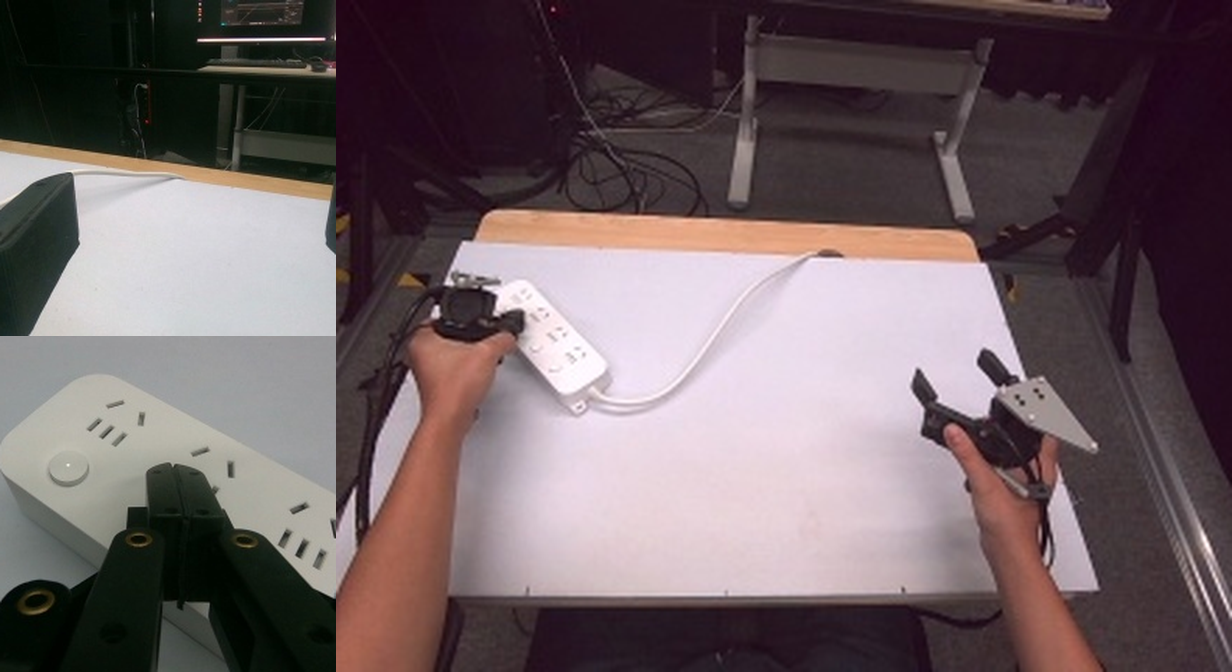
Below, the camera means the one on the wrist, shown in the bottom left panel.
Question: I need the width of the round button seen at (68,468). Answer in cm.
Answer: 1.4 cm

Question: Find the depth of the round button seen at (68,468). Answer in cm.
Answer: 11.2 cm

